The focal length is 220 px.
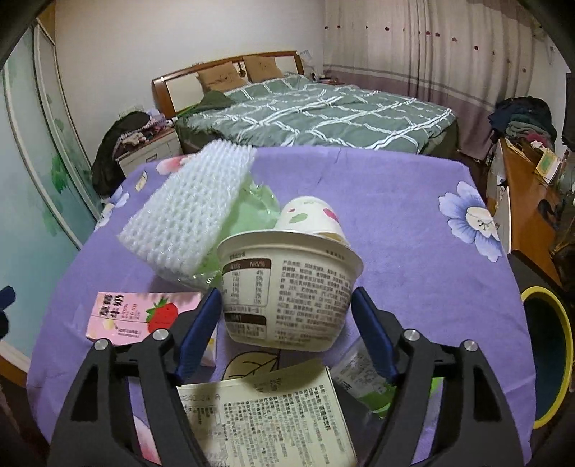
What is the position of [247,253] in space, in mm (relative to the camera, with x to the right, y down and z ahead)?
(-19, 9, 108)

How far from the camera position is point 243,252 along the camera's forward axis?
0.11 m

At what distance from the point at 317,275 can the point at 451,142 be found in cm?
189.7

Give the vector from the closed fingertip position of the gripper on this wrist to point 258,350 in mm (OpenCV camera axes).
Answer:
(-22, 53, 25)

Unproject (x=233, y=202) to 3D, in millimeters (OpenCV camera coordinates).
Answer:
(-43, -27, 177)

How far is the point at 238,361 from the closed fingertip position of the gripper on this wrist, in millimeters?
74

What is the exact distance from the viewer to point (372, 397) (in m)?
0.09

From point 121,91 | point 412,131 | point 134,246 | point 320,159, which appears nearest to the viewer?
point 134,246

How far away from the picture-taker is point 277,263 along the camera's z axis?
0.334ft

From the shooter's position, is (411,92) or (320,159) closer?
(320,159)

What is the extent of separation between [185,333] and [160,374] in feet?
0.08

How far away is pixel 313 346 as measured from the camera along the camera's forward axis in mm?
102

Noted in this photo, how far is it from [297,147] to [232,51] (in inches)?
100.53

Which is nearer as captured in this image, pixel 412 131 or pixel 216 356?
pixel 216 356

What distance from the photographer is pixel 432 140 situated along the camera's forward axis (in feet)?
3.00

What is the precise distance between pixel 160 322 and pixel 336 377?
124 mm

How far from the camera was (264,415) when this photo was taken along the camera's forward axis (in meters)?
0.10

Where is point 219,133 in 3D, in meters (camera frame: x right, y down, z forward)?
(-0.383, -0.600, 1.152)

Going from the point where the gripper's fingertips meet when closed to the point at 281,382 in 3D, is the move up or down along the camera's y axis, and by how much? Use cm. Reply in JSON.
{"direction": "down", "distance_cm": 5.0}

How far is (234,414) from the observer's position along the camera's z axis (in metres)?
0.10

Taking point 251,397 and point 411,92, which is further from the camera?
point 411,92

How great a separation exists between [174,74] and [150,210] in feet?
7.72

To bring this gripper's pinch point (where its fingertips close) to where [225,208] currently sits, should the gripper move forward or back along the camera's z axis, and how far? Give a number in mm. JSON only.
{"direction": "forward", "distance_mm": 41}

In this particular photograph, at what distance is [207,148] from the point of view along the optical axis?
21.3 centimetres

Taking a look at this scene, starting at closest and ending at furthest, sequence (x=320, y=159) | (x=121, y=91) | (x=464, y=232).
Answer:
(x=464, y=232), (x=320, y=159), (x=121, y=91)

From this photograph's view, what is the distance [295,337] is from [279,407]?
5.0 cm

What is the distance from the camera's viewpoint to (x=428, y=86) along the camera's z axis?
1827mm
